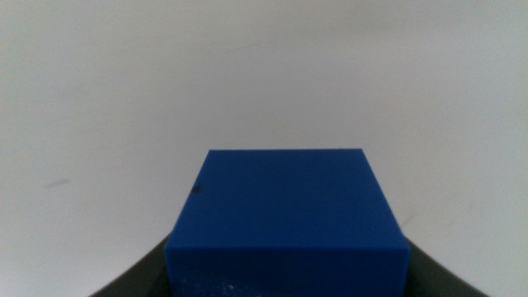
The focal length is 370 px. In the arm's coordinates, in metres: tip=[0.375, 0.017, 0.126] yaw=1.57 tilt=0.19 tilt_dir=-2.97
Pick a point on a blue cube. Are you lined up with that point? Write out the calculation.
Blue cube: at (288, 215)
Spot straight below the gripper: (281, 251)
Offset right in the picture ≈ 0.002 m
Offset up in the picture ≈ 0.016 m
Picture right, in the arm's axes = (cos(yaw), sin(yaw)) = (cos(1.57), sin(1.57)) = (0.001, 1.000)
Picture up, in the arm's axes = (-sin(yaw), cos(yaw)) = (-1.000, 0.001)
Move = offset right * picture right + offset up * picture up = 0.002 * (0.001, 1.000) + 0.016 * (-1.000, 0.001) = (-0.016, 0.002) m
New position = tip + move = (0.375, 0.017) + (-0.016, 0.002) = (0.359, 0.019) m
Distance to move = sqrt((-0.016)^2 + 0.002^2) = 0.016 m
Lined up (within 0.02 m)? 0.016 < 0.02, so yes
